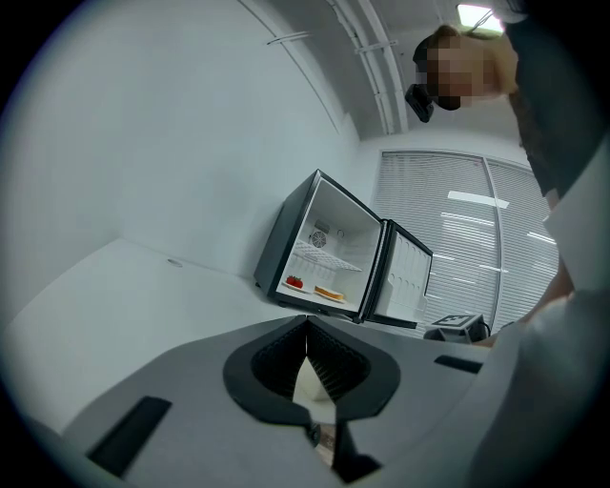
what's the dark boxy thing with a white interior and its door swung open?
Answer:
a small fridge
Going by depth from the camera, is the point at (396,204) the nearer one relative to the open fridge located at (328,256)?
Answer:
No.
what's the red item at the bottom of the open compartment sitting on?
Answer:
a white plate
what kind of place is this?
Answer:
A plain white-walled indoor room with window blinds and ceiling lights.
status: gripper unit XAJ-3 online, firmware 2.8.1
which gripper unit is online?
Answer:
XAJ-3
